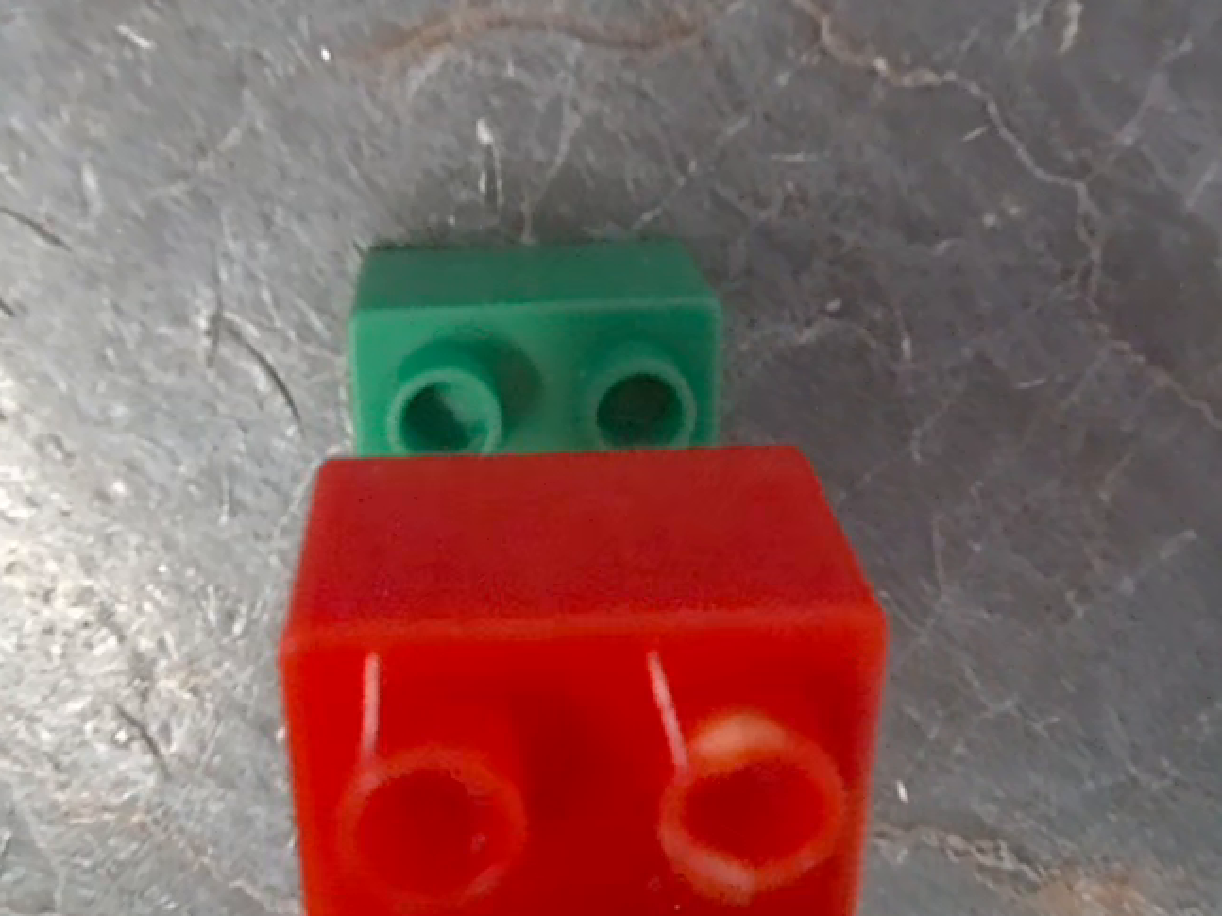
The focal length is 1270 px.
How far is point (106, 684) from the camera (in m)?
0.14
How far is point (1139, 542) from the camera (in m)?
0.14
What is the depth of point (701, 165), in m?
0.12
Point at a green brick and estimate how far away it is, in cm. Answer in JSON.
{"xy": [512, 346], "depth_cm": 10.8}
